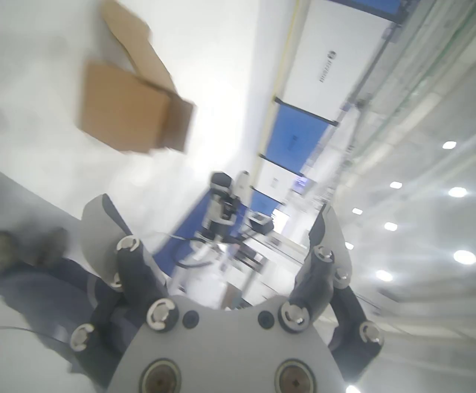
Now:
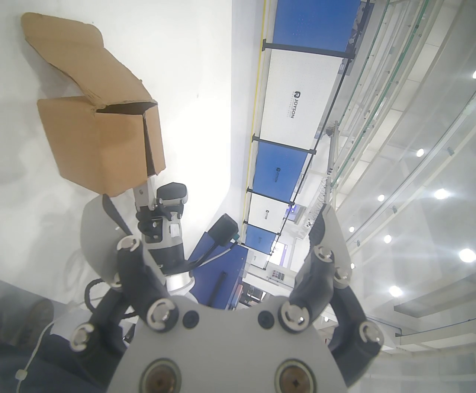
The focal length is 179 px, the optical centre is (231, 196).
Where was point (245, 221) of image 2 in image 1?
[251, 186]
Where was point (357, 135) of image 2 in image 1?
[389, 113]
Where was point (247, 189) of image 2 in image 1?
[258, 154]
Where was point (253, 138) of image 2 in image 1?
[275, 100]
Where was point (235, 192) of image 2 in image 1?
[245, 155]
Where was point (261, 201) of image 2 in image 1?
[271, 169]
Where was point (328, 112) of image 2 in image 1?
[362, 82]
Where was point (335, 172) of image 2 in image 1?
[355, 151]
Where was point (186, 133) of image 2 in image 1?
[199, 79]
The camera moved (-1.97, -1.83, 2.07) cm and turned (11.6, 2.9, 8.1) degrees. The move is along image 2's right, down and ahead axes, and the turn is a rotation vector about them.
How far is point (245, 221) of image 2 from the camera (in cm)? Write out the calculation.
Same point in image 1: (251, 186)
Lens distortion: small
Without the rotation = (251, 186) rotated by (-11.6, -2.9, -8.1) degrees = (243, 220)
Disparity in x = 243 - 245 = -2 px, too small to triangulate
Depth ~ 529.5 cm
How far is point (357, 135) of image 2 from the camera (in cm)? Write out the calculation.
Same point in image 1: (389, 113)
Lens distortion: too large to triangulate
Depth ~ 506.3 cm
